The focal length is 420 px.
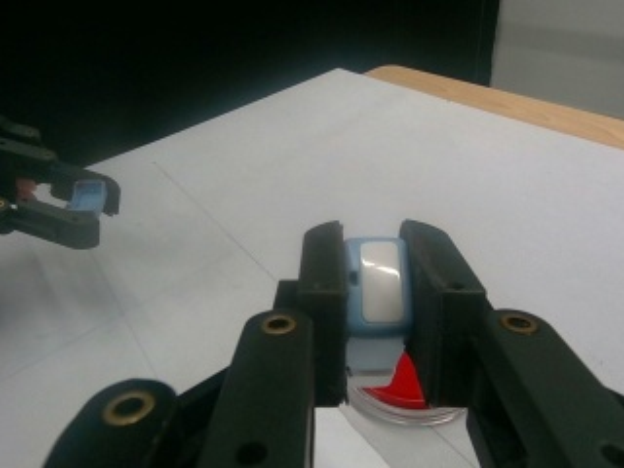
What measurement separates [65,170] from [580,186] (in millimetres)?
358

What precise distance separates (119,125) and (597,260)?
1.955 feet

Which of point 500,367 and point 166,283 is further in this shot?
point 166,283

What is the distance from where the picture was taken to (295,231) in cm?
32.8

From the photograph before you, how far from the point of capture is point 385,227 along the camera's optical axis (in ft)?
1.032

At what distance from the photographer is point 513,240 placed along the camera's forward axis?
28.1 centimetres

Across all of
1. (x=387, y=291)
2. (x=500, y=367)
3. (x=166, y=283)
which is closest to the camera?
(x=500, y=367)

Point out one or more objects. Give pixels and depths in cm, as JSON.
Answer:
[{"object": "blue stamp", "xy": [377, 283], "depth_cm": 8.8}]

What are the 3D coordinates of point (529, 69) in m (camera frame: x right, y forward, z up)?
(0.844, 1.590, 0.639)

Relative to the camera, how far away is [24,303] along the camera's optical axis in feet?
1.017

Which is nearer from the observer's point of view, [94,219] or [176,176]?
[94,219]

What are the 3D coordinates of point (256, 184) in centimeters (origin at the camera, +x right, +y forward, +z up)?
(-5.0, 39.0, 4.5)

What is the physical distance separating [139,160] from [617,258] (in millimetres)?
434

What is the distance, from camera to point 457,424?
7.59 inches

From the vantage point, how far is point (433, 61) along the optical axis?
4.023 feet

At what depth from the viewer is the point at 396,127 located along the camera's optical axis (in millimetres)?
436

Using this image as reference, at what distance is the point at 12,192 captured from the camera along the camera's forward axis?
271 millimetres

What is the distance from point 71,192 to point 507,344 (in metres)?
0.268
